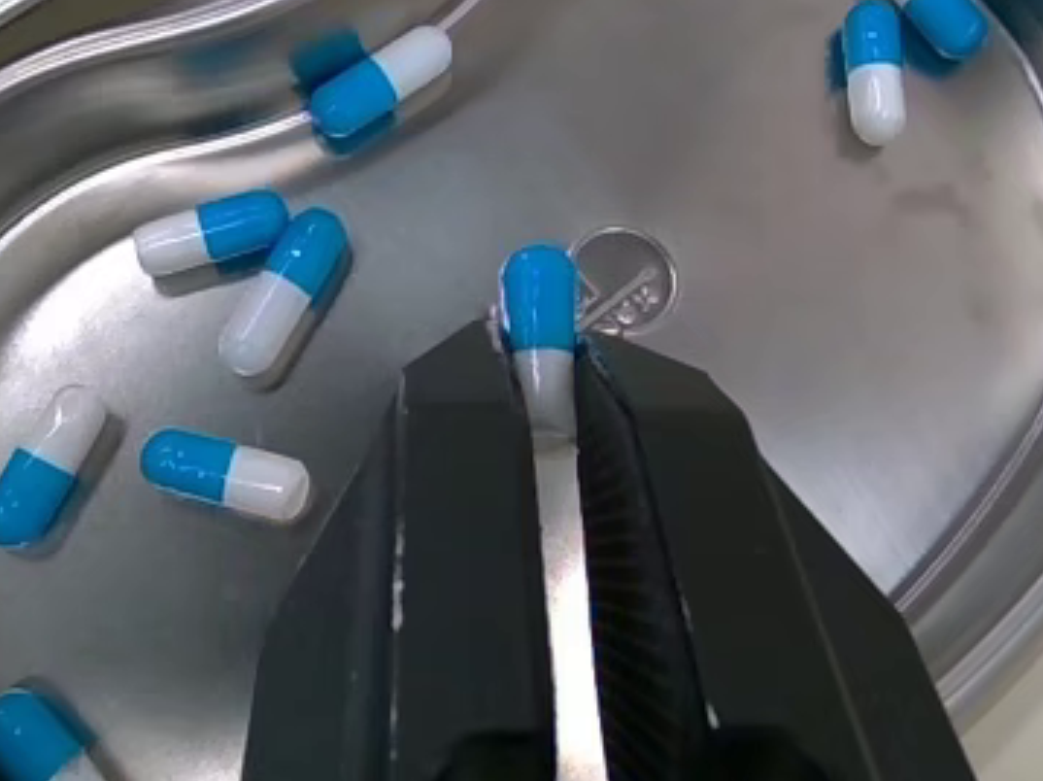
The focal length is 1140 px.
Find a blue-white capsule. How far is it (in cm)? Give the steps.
Position in the image: (249, 479)
Edges: (142, 450), (308, 497)
Apparent span = √((308 − 142)² + (497 − 450)²) = 173 px
Physical span ≈ 2.0 cm
Depth = focal length × physical span ÷ apparent span = 1140 × 2.0 ÷ 173 = 13.2 cm
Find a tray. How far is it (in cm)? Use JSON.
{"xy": [959, 324], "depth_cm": 15.2}
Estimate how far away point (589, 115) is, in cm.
15.9
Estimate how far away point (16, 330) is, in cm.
14.5
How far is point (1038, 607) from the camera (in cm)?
12.0
